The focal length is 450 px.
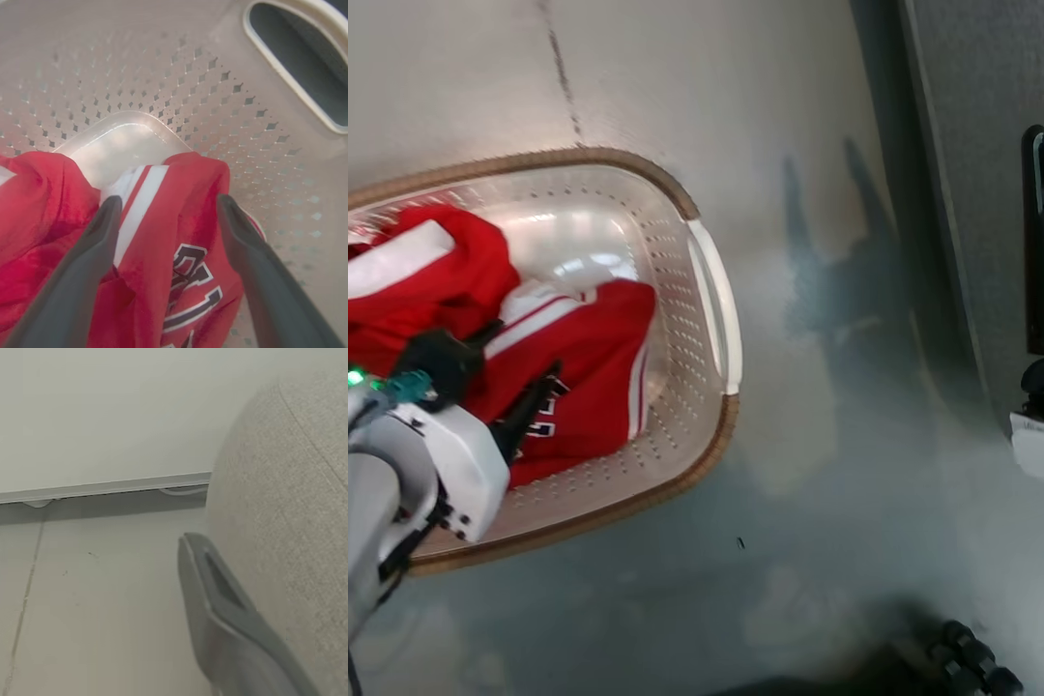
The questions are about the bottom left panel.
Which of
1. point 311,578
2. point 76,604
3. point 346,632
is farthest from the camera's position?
point 76,604

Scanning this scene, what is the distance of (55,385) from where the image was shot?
0.584m

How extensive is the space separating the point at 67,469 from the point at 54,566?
15.1 cm

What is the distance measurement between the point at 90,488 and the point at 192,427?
0.181 meters

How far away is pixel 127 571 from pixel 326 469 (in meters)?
0.456

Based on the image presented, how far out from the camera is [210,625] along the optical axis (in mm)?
87

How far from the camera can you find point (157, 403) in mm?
625

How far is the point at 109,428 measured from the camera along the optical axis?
63.6 centimetres

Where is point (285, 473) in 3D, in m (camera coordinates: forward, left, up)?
(0.266, -0.060, 0.027)

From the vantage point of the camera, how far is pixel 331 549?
8.40 inches

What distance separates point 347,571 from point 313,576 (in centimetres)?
1.8

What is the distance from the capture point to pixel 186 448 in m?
0.679

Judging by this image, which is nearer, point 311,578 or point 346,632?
point 346,632

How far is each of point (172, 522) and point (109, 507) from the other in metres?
0.118

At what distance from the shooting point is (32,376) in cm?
57.0

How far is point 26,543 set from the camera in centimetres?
71.0

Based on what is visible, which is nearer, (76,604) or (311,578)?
(311,578)

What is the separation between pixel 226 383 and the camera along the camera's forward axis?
0.625 meters

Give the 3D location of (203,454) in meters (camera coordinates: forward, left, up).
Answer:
(0.690, -0.041, 0.101)

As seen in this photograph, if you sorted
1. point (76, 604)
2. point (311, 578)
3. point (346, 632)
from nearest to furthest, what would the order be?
point (346, 632) → point (311, 578) → point (76, 604)

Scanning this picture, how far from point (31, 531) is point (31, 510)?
67mm

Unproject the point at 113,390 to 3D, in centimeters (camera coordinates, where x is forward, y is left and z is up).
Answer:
(60.3, 8.2, 17.9)
